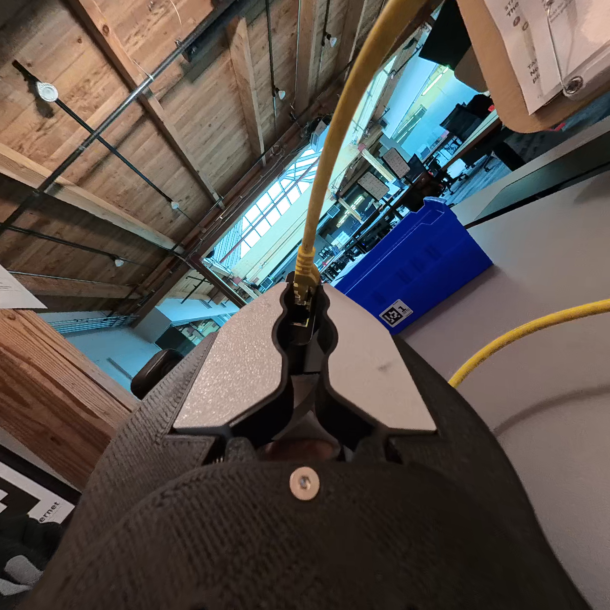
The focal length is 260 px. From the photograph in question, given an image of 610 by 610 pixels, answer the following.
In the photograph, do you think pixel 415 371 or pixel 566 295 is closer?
pixel 415 371

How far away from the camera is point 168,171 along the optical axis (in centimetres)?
373.6

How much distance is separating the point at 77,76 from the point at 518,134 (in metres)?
3.640

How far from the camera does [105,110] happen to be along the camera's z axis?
2.508 meters

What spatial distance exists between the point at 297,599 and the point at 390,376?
0.174 ft

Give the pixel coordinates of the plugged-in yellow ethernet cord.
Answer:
[318, 198]

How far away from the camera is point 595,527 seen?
4.19 inches

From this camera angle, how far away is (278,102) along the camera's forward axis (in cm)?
459.4

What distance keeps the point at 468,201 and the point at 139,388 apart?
752 millimetres

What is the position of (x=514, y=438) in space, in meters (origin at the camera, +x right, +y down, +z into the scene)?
(0.128, 0.081, 0.156)

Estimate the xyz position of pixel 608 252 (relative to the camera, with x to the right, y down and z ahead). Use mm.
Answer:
(239, -42, 201)

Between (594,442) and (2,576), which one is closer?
(594,442)

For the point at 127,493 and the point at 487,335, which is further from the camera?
the point at 487,335

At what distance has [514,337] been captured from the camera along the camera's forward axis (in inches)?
6.92

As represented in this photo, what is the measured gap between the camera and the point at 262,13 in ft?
10.107

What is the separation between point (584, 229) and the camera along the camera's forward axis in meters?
0.240

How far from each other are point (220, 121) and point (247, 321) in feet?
15.766

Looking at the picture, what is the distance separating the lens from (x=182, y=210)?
4.669m
